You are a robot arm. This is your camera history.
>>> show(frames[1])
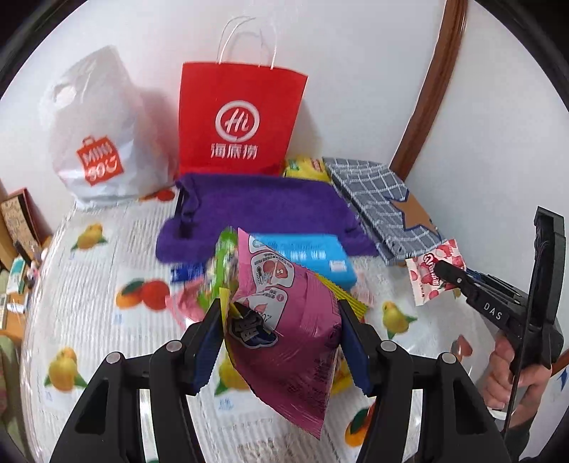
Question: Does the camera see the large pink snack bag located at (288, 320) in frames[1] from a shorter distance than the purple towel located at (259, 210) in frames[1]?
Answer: yes

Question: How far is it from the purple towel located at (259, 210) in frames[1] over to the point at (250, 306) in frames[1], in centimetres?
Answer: 34.9 cm

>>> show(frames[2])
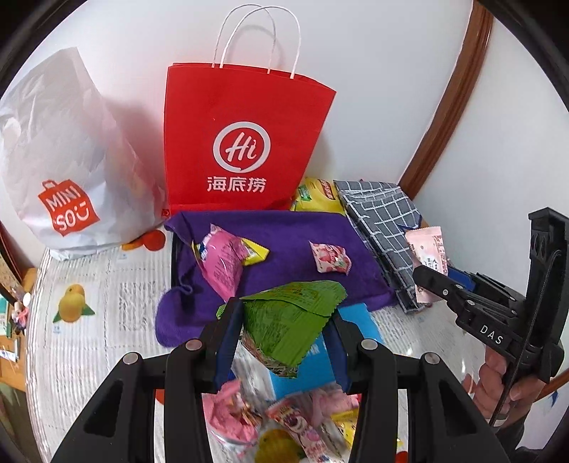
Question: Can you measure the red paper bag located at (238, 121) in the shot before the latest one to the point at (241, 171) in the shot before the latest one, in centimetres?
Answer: 11.4 cm

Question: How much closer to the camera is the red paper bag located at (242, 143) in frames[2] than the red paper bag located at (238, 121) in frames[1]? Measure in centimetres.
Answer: 7.9 cm

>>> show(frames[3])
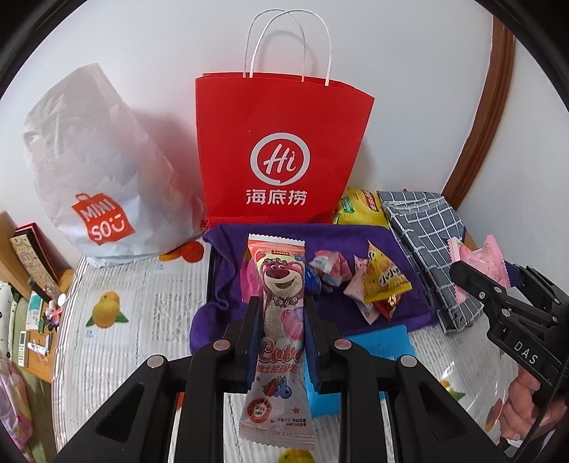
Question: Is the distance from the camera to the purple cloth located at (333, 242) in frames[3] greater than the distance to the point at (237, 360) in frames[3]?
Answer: yes

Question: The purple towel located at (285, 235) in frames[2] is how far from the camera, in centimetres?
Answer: 40.5 cm

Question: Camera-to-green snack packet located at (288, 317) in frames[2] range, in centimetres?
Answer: 9.5 cm

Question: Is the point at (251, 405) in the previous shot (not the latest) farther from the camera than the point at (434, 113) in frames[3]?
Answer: no

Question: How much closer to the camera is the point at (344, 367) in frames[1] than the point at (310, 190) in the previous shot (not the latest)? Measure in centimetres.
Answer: 26.2 cm

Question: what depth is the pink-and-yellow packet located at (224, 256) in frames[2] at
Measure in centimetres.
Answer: 27.2 cm

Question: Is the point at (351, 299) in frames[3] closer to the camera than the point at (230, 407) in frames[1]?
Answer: no

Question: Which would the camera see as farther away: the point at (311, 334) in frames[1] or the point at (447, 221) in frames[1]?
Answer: the point at (447, 221) in frames[1]

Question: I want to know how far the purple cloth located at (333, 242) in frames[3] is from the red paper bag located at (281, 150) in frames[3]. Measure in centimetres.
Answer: 19.7 cm

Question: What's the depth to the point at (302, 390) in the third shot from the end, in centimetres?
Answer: 8.9 cm

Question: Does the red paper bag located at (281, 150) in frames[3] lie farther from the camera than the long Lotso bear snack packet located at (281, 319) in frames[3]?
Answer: yes

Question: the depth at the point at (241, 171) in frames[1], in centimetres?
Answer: 44.9 cm

